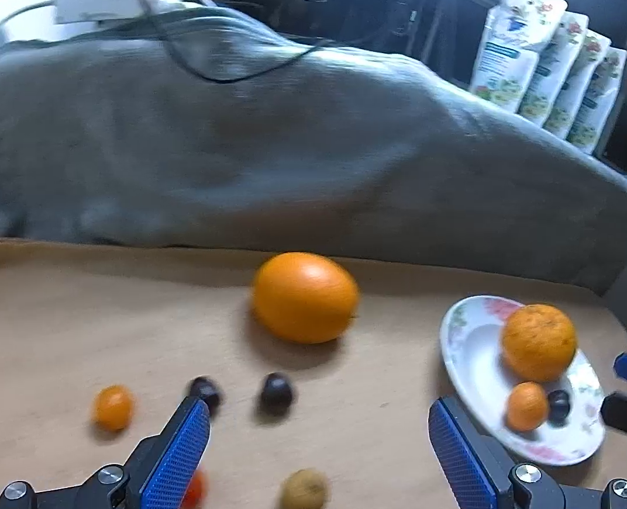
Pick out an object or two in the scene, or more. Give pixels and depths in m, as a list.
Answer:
- grey blanket (268,141): 0.262 m
- dark grape (559,405): 0.229 m
- small orange tomato (113,408): 0.172 m
- small mandarin (527,405): 0.213 m
- floral white plate (467,363): 0.266 m

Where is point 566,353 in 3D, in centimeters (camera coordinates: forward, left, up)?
(23.7, -21.1, -7.5)

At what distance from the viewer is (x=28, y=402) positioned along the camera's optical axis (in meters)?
0.166

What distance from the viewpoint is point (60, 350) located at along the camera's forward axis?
0.205 meters

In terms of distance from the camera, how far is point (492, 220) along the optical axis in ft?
1.100

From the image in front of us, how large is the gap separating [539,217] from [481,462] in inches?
14.06

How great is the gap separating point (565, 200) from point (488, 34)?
311mm

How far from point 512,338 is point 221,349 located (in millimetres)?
234

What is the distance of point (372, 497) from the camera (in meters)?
0.174

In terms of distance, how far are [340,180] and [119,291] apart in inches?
7.83

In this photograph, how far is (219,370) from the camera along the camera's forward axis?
22.9cm

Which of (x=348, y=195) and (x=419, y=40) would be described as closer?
(x=348, y=195)

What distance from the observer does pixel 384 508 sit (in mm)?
168

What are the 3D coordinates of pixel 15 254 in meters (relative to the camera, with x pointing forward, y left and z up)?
(0.243, 0.268, 0.012)

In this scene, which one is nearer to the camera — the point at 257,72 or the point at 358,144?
the point at 257,72

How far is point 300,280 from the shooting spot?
0.241m

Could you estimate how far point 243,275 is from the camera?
307 mm

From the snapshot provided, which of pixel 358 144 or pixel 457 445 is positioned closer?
pixel 457 445
